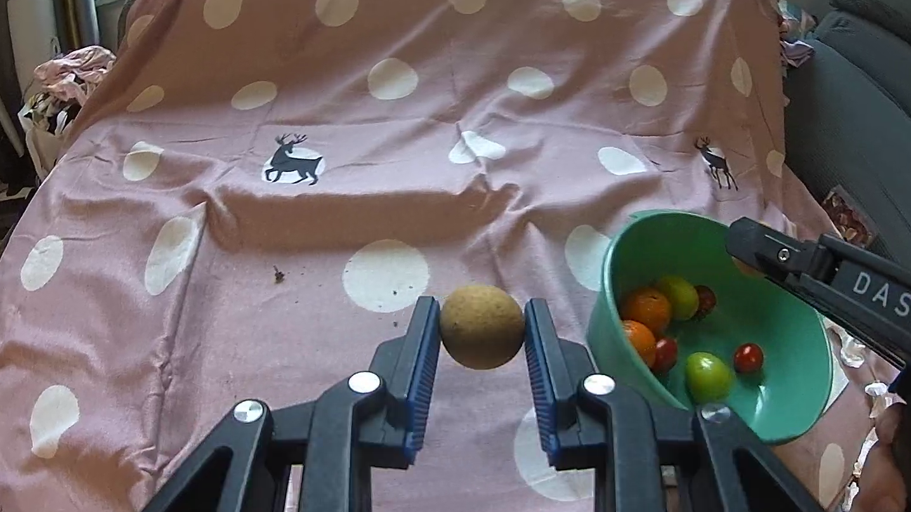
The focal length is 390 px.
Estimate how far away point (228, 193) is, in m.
0.28
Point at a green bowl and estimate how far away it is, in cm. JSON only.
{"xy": [797, 369], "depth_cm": 21.7}
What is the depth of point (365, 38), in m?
0.50
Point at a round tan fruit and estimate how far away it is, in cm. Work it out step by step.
Pixel: (481, 326)
Edge pixels: (482, 284), (482, 370)
Size in the image = 370 - 284 = 86 px
Real size ≈ 2.6 cm
Distance from the camera = focal length · real size / size in the image = 390 · 2.6 / 86 = 11.8 cm
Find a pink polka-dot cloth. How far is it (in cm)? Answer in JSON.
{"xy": [295, 255], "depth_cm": 28.8}
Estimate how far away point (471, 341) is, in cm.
10.7
